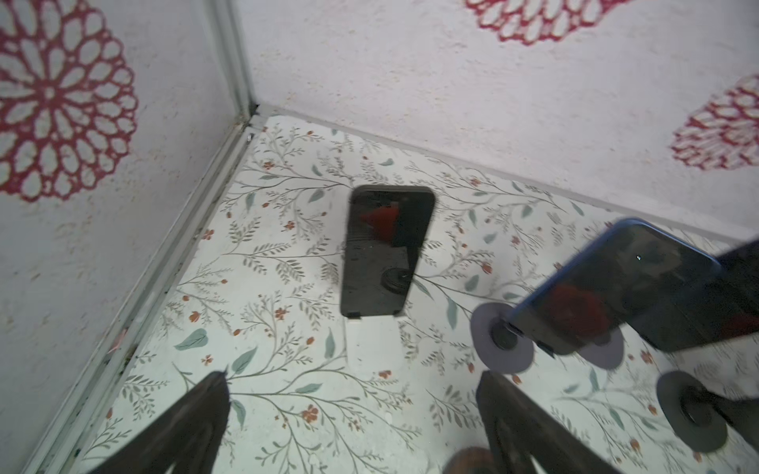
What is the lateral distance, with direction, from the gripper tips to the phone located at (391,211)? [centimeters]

2.4 cm right

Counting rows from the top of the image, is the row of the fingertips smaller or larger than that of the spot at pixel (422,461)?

smaller

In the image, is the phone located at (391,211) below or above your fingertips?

above

